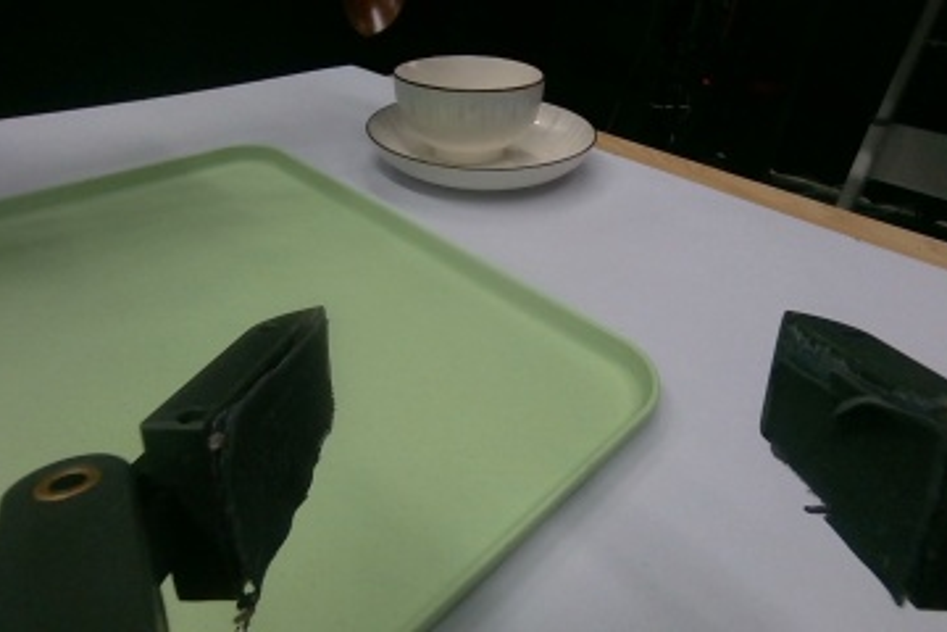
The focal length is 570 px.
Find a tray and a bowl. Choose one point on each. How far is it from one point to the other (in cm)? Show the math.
Tray: pixel (106, 275), depth ≈ 31.5 cm
Bowl: pixel (466, 96), depth ≈ 39.0 cm
Offset across the image ≈ 23.4 cm
Depth offset = 39.0 - 31.5 = 7.5 cm
Distance = √(offset across the image² + depth offset²) = √(23.4² + 7.5²) = 24.6 cm
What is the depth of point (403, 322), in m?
0.292
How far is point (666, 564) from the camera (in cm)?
19.4
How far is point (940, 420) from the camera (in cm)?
6.3
